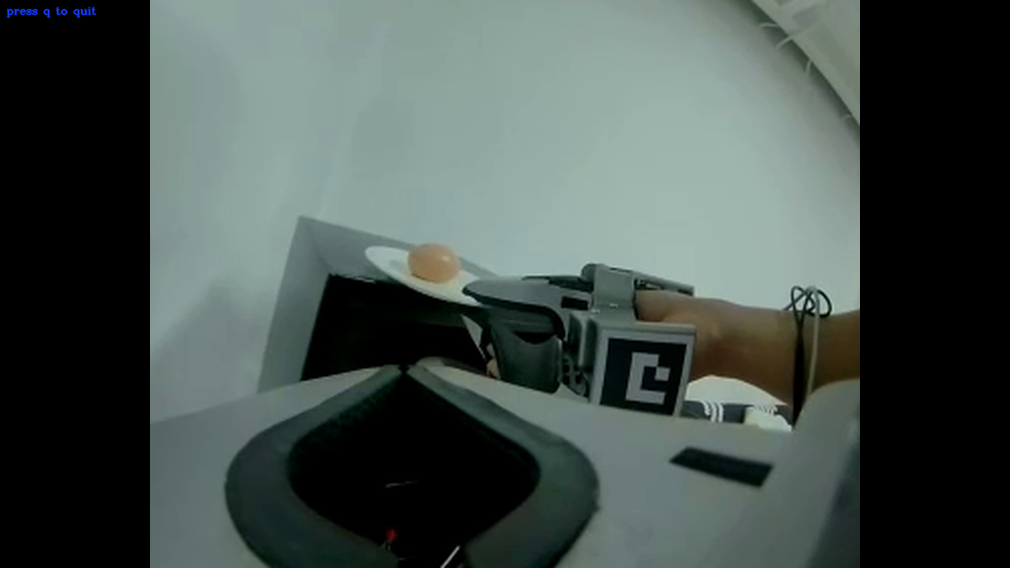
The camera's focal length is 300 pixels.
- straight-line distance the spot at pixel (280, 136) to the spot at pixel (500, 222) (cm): 75.7
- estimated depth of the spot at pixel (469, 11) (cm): 81.4
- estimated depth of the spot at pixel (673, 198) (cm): 123.0
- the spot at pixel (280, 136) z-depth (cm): 62.5
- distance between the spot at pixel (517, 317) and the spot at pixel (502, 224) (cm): 80.4
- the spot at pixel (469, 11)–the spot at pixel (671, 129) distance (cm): 92.2
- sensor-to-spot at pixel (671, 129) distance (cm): 116.3
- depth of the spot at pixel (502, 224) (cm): 103.5
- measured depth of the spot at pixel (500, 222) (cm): 103.2
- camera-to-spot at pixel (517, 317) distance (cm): 26.4
